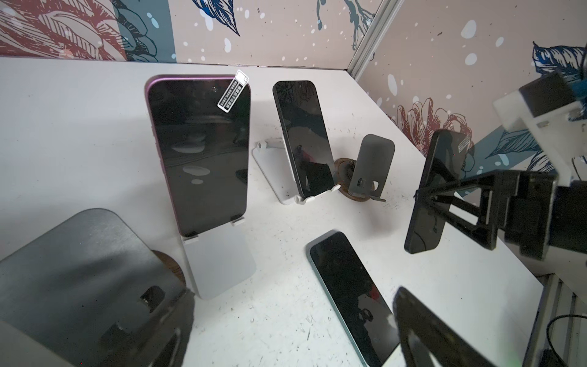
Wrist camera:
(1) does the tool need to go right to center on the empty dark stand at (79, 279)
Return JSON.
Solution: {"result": false}
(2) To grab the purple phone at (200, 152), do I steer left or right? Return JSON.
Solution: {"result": "left"}
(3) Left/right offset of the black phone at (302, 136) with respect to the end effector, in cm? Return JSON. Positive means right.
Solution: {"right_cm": 1.7}
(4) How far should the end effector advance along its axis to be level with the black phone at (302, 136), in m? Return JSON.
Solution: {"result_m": 0.211}
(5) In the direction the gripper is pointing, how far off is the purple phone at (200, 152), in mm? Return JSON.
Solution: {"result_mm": 97}
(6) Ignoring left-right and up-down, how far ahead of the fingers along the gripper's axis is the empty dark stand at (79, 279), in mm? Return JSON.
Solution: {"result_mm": 34}
